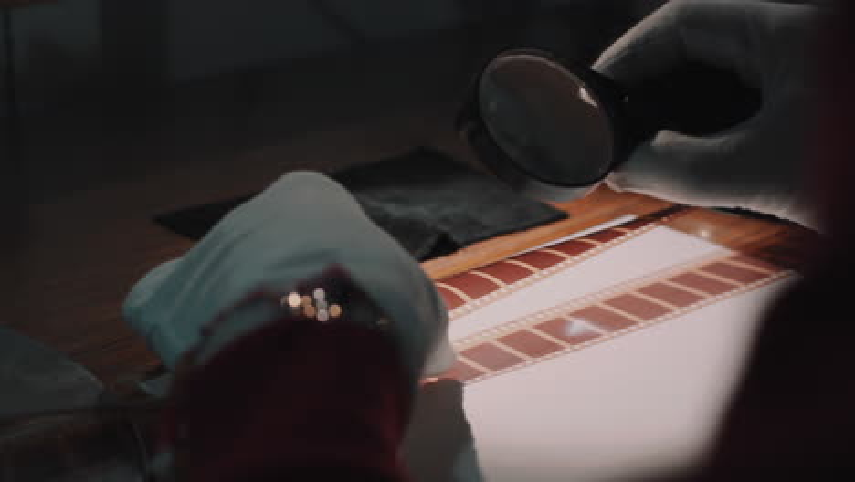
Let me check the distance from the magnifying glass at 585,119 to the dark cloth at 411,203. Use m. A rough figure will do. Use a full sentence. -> Measured point to point, the magnifying glass at 585,119 and the dark cloth at 411,203 are 0.38 m apart.
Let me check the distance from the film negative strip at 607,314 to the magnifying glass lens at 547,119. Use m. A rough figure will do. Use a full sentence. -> Measured point to point, the film negative strip at 607,314 and the magnifying glass lens at 547,119 are 0.14 m apart.
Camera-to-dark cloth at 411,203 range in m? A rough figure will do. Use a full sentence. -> The range from the camera to the dark cloth at 411,203 is 1.23 m.
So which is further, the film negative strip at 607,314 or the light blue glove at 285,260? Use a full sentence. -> Comparing the light blue glove at 285,260 and the film negative strip at 607,314, the more distant object is the film negative strip.
